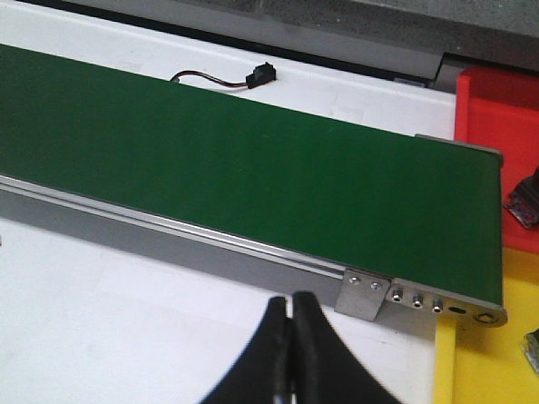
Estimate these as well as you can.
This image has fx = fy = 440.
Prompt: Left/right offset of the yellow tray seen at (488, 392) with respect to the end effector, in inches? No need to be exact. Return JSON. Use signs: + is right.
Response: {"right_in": 6}

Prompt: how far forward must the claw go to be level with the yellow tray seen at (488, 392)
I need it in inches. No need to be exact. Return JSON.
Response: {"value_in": 6}

